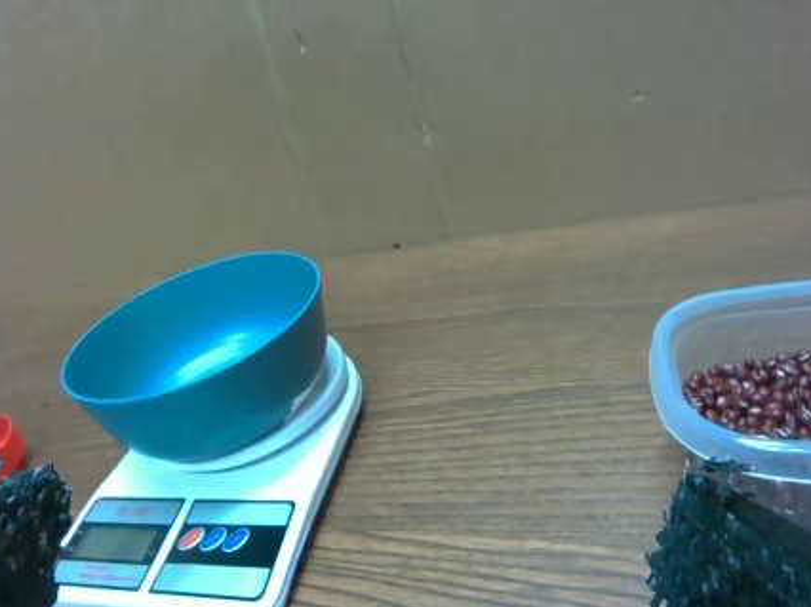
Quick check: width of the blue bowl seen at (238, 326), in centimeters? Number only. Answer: 13.7
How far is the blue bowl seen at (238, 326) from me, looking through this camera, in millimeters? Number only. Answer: 467
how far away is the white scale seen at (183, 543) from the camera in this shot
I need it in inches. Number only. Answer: 13.1
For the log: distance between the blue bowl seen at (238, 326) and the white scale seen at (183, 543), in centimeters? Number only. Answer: 17.1
